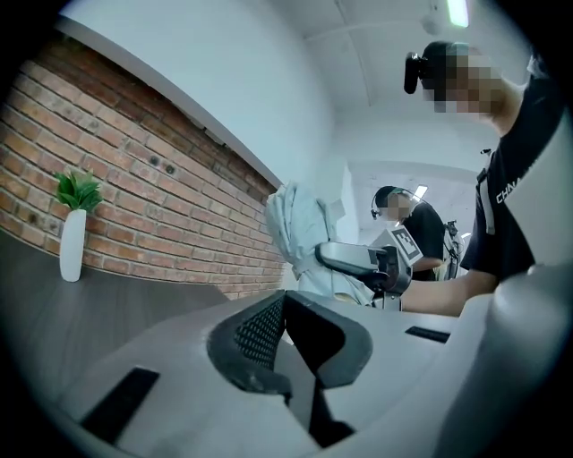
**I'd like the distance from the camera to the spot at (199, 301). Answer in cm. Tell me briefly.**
It's 43.5cm away.

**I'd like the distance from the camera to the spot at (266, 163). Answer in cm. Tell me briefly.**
It's 66.9cm away.

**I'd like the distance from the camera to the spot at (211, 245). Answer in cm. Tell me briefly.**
It's 62.3cm away.

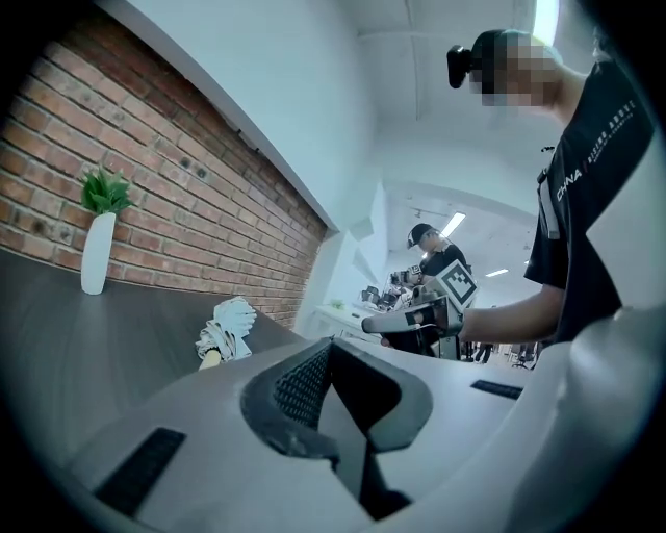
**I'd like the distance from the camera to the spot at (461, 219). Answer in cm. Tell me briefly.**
It's 259.4cm away.

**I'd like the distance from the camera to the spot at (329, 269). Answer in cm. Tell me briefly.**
It's 135.2cm away.

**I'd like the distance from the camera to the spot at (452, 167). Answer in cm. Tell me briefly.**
It's 126.2cm away.

